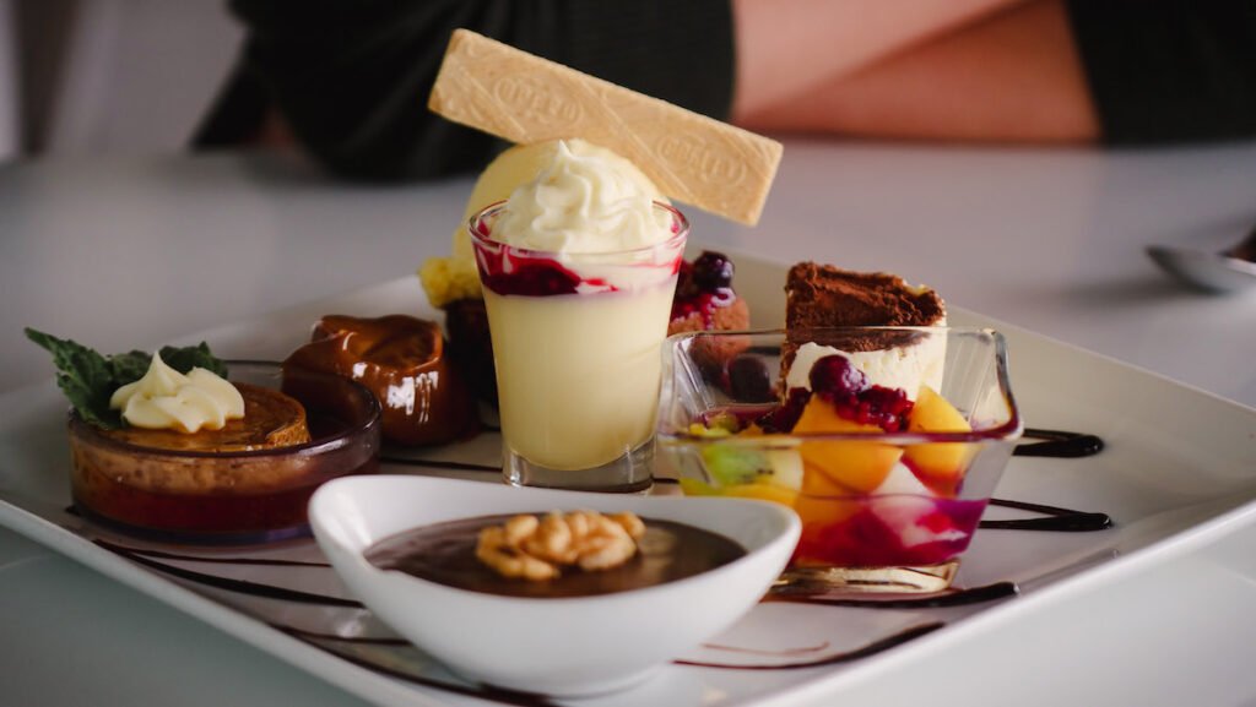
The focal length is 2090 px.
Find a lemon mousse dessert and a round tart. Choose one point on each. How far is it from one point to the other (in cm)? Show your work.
Lemon mousse dessert: at (579, 319), depth ≈ 50.3 cm
Round tart: at (229, 462), depth ≈ 48.2 cm
Difference across the image ≈ 8.7 cm
Depth difference = 50.3 − 48.2 = 2.1 cm
Total distance = √(difference across the image² + depth difference²) = √(8.7² + 2.1²) = 8.9 cm
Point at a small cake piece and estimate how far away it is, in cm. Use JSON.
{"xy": [395, 374], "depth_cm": 55.1}
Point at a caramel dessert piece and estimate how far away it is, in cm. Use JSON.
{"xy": [237, 434], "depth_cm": 49.9}
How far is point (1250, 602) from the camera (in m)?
0.468
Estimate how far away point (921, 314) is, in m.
0.530
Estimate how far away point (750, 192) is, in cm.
56.8
